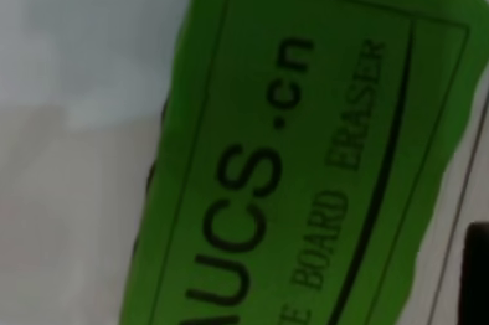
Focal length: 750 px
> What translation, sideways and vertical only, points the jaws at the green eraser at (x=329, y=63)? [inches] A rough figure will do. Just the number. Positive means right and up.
(1, 1)
